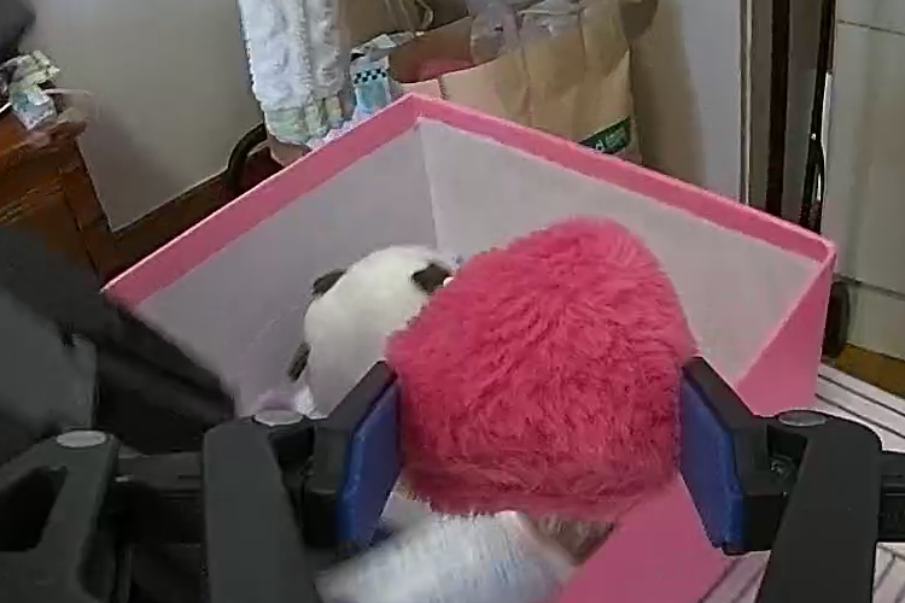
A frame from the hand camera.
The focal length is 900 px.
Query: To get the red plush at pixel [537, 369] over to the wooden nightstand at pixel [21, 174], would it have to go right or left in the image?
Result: left
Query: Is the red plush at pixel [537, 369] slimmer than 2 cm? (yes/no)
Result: no
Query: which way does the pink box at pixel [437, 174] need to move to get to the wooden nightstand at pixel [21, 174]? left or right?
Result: left
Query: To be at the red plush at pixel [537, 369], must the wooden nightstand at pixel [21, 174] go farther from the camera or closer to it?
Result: closer
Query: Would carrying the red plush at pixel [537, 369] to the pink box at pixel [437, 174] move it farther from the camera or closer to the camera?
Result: farther
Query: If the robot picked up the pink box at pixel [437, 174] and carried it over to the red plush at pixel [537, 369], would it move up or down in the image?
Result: down
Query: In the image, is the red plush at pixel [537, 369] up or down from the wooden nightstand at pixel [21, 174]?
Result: down
